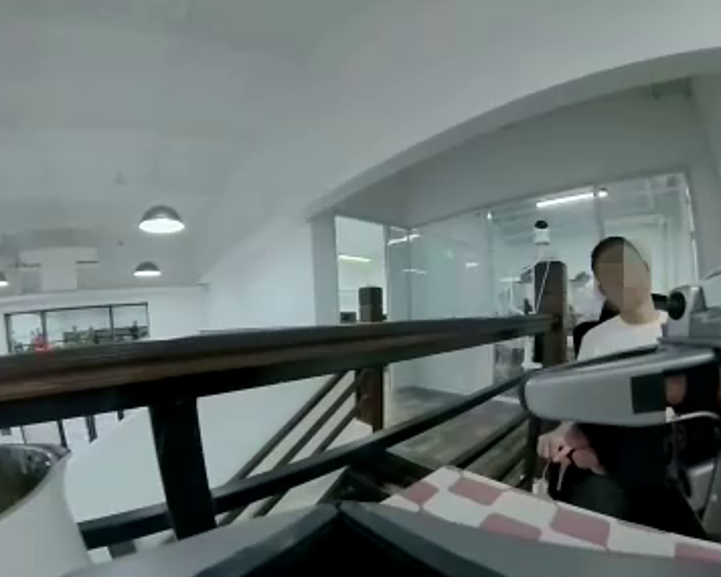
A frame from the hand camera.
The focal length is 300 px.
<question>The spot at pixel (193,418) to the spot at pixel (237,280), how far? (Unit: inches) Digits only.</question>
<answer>179.4</answer>
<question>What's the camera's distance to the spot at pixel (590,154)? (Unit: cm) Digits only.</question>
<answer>252.4</answer>
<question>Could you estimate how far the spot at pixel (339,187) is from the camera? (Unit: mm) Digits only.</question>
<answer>2604</answer>
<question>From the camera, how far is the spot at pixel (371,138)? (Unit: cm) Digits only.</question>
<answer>229.7</answer>
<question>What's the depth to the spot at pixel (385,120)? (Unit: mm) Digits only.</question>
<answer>2180</answer>
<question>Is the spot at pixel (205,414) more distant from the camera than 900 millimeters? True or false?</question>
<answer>True</answer>
